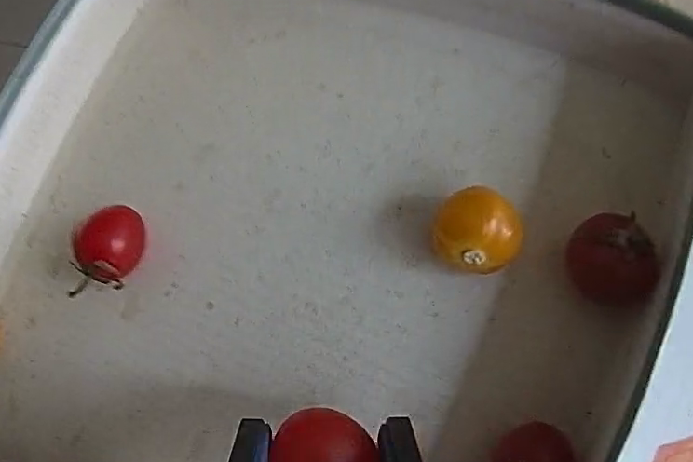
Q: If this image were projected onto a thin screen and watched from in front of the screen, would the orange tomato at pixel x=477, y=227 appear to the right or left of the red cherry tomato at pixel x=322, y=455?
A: right
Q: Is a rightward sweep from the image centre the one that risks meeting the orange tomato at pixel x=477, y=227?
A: yes
